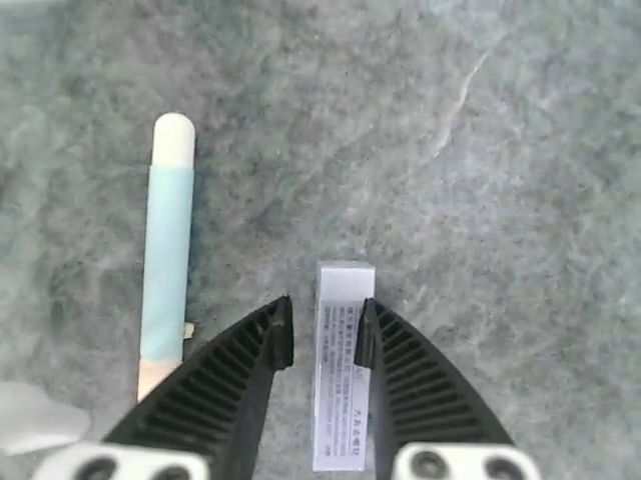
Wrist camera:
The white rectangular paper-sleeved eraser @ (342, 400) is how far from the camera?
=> 13.3 cm
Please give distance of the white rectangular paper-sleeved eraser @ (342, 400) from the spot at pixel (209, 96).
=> 9.6 cm
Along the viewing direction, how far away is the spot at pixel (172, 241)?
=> 13.0 cm
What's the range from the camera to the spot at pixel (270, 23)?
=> 12.6 cm
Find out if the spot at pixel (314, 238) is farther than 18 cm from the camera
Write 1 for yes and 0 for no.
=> 0
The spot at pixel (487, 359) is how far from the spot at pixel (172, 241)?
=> 10.0 cm
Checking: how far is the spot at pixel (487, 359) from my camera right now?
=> 13.7 cm
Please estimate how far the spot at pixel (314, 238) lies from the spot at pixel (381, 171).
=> 2.8 cm
